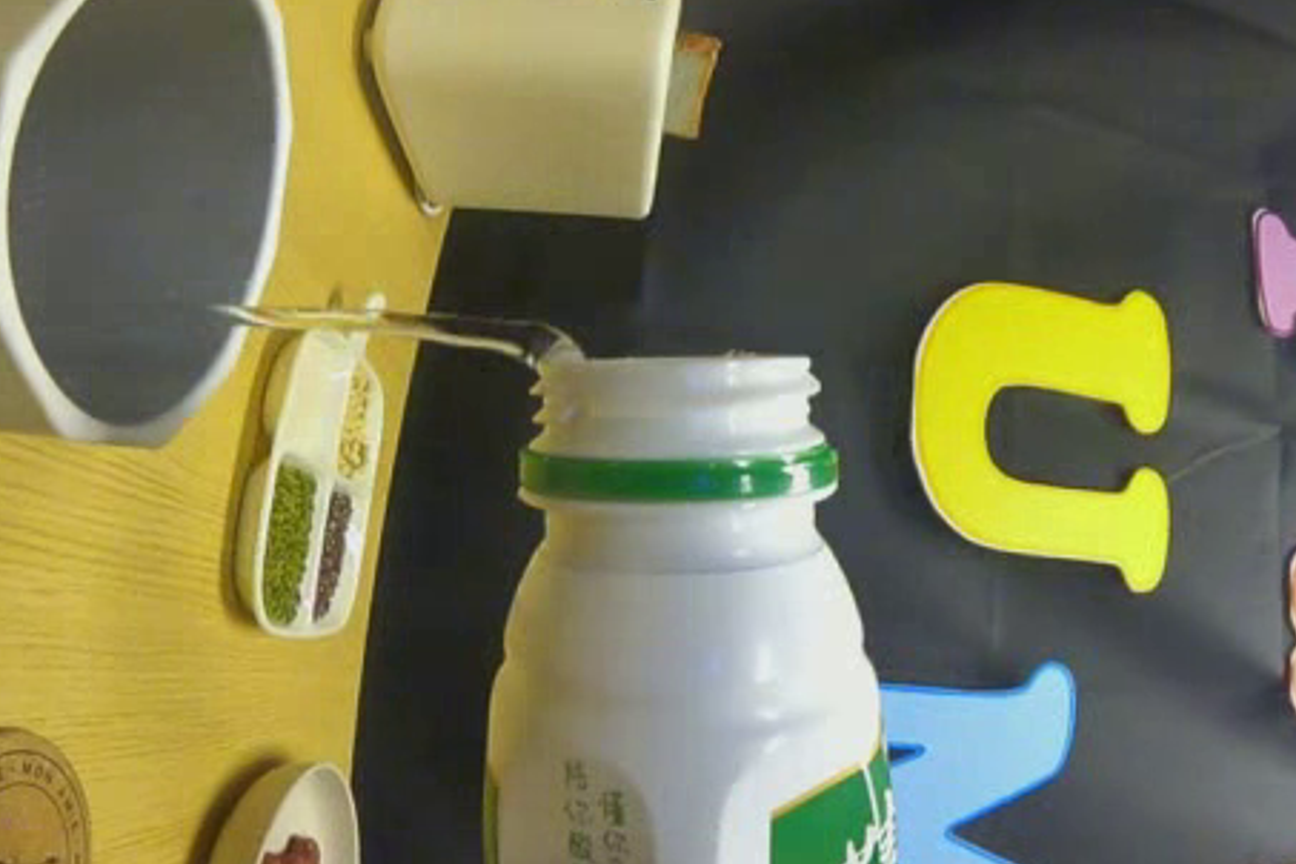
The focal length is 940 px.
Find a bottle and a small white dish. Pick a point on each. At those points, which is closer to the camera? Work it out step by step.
Bottle: pixel (693, 853), depth ~ 9.4 cm
Small white dish: pixel (298, 805), depth ~ 40.4 cm
Depths: 9.4 < 40.4
Answer: bottle
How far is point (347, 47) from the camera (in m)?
0.414
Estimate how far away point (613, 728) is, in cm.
9.5
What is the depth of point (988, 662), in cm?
84.6
